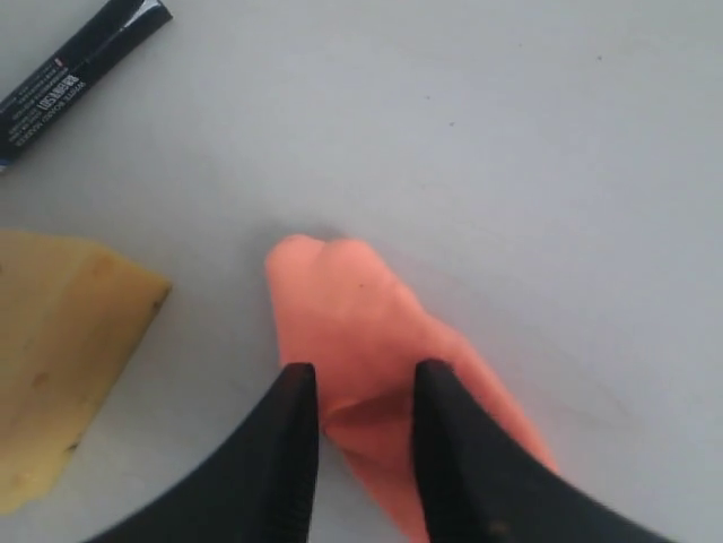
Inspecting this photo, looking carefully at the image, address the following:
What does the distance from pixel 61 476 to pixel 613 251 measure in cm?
15.9

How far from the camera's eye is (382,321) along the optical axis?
0.134 metres

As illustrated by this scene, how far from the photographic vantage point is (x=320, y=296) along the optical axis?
0.453 feet

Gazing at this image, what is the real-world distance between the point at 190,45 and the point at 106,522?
5.99 inches

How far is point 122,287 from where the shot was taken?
14.9cm

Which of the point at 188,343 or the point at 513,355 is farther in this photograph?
the point at 188,343

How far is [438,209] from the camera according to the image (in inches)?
5.98

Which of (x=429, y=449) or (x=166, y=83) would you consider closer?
(x=429, y=449)

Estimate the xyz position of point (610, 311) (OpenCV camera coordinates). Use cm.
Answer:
(5.9, 1.5, 13.2)

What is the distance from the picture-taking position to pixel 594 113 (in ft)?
0.488

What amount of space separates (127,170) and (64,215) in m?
0.026

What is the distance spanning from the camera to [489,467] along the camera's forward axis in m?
0.077

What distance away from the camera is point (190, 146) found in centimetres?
18.3

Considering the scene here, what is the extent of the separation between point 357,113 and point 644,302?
0.094 m

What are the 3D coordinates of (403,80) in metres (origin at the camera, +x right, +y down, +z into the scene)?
(0.014, -0.051, 0.169)

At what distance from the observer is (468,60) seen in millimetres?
165

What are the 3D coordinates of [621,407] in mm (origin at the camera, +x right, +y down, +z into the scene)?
(58, 35, 125)

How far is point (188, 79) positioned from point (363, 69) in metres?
0.063

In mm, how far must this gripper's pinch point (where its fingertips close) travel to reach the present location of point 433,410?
28

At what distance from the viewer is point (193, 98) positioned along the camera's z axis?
0.189 meters

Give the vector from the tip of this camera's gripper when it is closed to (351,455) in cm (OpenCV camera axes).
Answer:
(-0.3, 1.4, 1.0)

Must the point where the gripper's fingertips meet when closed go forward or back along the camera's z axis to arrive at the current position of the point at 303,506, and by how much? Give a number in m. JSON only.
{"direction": "back", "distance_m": 0.020}

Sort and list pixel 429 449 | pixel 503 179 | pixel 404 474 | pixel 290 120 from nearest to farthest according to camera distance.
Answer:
pixel 429 449 → pixel 404 474 → pixel 503 179 → pixel 290 120

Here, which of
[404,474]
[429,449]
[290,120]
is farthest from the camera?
[290,120]

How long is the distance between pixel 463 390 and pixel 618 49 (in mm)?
108

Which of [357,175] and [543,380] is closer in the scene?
[543,380]

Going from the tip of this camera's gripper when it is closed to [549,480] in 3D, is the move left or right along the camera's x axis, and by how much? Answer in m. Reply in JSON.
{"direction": "right", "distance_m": 0.024}
